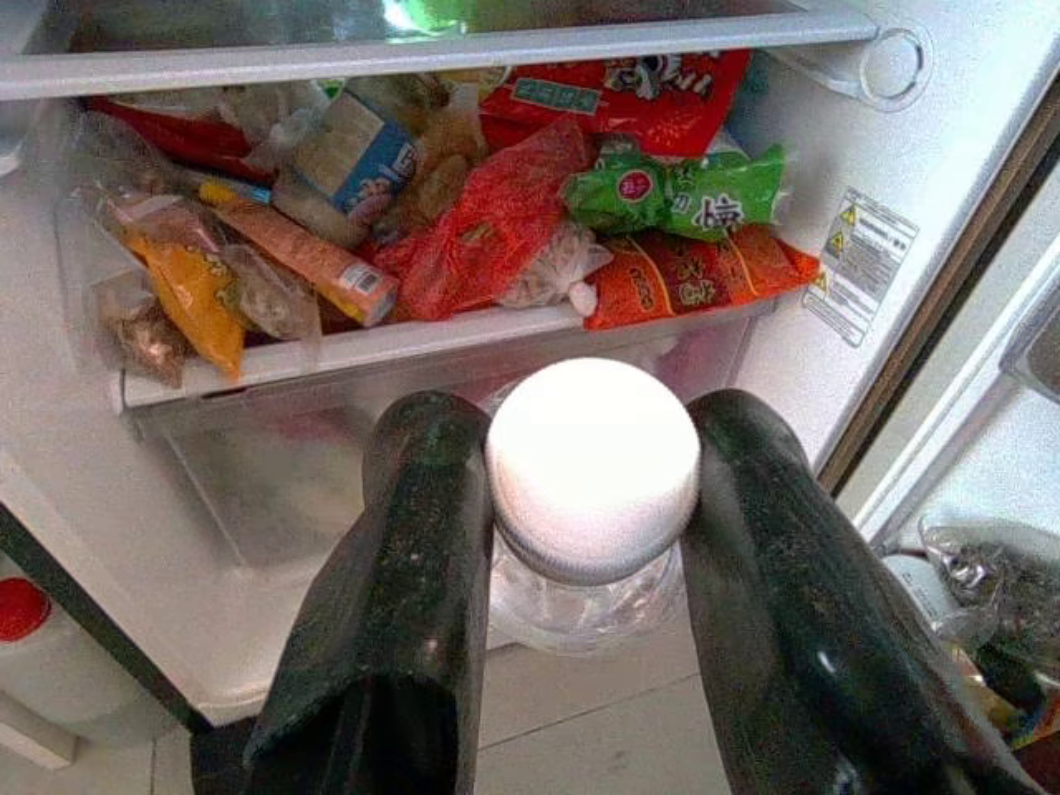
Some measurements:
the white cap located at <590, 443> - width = 2.6 cm.
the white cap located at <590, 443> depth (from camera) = 8.4 cm.
